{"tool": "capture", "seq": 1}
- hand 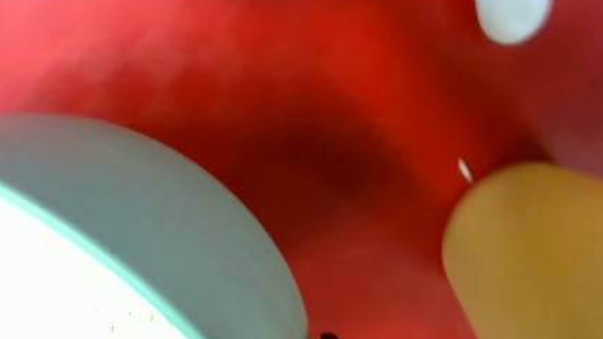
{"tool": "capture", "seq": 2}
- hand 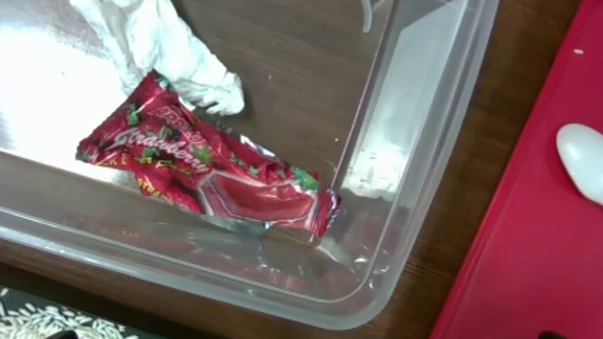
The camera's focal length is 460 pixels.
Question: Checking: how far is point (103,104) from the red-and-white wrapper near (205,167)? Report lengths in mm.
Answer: Roughly 63 millimetres.

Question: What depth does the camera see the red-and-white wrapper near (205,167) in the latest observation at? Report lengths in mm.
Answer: 236 millimetres.

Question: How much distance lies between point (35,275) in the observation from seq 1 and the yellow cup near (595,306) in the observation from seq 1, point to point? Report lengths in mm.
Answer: About 125 millimetres apart.

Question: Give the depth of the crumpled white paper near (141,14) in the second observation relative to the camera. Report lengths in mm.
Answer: About 218 millimetres from the camera.

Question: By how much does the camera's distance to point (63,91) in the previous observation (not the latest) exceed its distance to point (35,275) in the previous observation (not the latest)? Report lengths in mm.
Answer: The gap is 23 millimetres.

